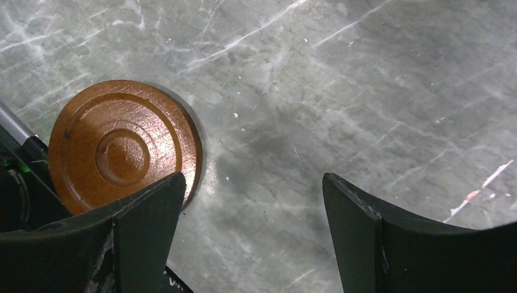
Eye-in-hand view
> Are my finger tips less than 3 inches off from the round brown wooden coaster at pixel (124, 137)? Answer in JSON.
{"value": false}
